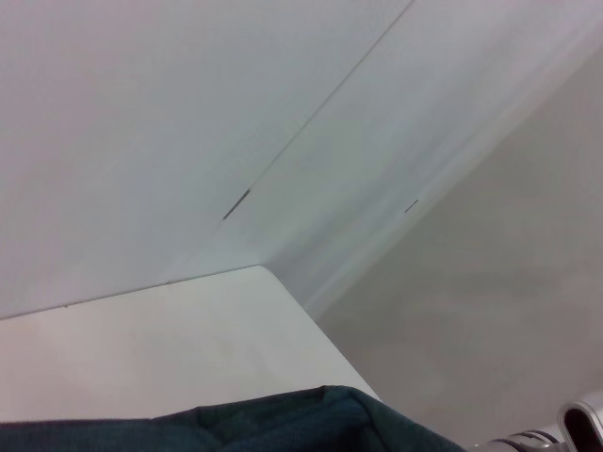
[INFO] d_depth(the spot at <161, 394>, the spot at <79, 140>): 16.6 centimeters.
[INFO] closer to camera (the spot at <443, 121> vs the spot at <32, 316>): The spot at <32, 316>.
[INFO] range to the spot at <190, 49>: 35.9 centimeters.
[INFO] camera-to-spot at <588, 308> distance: 157.3 centimeters.
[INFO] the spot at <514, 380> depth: 166.0 centimeters.
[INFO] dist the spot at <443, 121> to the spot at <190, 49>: 62.9 centimeters.
